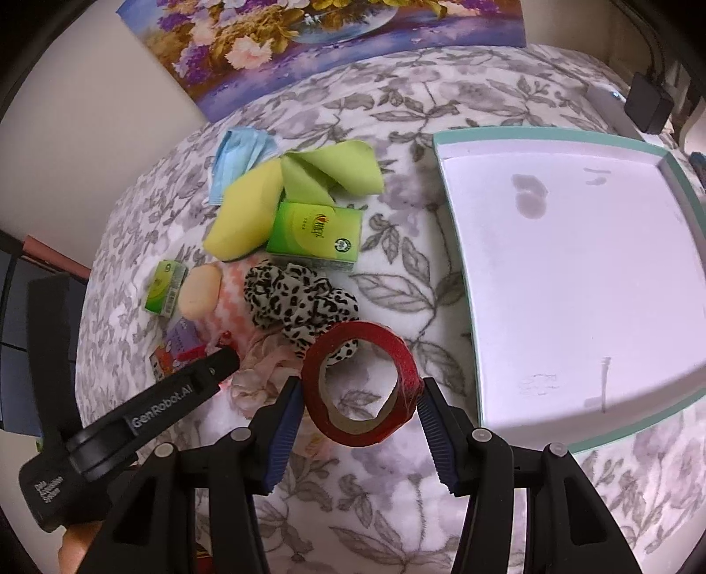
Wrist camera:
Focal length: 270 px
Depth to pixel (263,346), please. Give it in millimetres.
The depth is 182 millimetres.
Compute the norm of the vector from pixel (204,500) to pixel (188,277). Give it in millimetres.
Best guess: 222 millimetres.
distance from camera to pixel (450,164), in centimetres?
I'd say 19.2 centimetres.
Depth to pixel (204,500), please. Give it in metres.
0.193 metres, roughly.
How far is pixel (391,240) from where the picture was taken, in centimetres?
19.6 centimetres, roughly.
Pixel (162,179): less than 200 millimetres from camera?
Nope.
